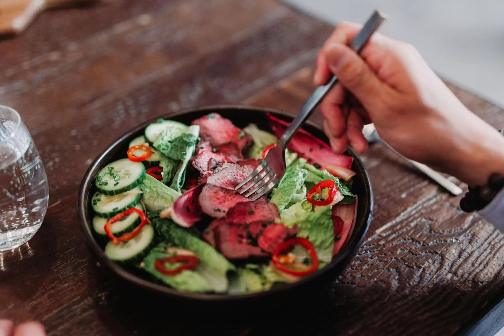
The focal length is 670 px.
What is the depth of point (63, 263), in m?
0.531
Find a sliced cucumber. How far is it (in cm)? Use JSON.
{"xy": [120, 176], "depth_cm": 53.0}
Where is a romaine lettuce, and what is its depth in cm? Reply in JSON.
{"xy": [200, 249], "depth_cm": 47.5}
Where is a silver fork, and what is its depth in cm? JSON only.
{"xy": [277, 153], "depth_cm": 54.9}
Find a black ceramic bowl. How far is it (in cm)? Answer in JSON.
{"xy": [222, 299], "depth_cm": 43.7}
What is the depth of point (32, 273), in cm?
52.3
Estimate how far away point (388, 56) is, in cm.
49.7
